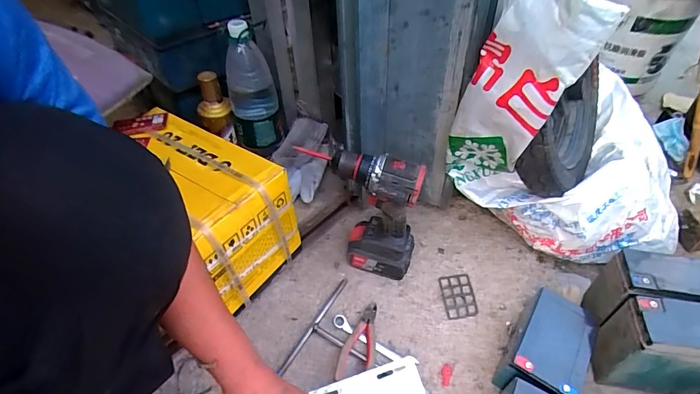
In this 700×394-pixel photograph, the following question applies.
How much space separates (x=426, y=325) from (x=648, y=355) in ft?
1.05

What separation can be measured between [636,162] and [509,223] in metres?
0.26

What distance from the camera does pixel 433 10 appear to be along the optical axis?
1.888 ft

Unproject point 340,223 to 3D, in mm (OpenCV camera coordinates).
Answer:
(-17, 53, 810)

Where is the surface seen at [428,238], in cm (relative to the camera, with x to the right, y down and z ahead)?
(15.7, 8.3, 79.9)

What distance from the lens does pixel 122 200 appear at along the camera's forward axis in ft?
0.77

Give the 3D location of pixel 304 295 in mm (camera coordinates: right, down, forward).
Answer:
(-77, 170, 702)

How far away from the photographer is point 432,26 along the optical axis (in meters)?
0.60

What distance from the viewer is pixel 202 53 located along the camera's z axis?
780 millimetres

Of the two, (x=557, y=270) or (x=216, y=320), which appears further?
(x=557, y=270)

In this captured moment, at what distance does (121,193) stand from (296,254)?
20.53 inches

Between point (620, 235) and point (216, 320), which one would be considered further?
point (620, 235)

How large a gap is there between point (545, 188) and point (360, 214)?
0.35 m

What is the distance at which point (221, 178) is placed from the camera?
60.5 centimetres

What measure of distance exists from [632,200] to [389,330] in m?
0.49

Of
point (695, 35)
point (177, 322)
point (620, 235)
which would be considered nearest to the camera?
point (177, 322)

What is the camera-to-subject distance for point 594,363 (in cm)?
62.5

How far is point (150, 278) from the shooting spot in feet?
0.80

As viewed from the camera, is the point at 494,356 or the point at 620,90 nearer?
the point at 494,356

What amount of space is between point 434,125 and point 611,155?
344 millimetres

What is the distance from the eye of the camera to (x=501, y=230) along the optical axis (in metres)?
0.85

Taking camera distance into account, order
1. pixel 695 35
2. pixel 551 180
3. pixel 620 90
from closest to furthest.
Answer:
pixel 551 180
pixel 620 90
pixel 695 35

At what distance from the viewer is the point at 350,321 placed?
0.69 meters
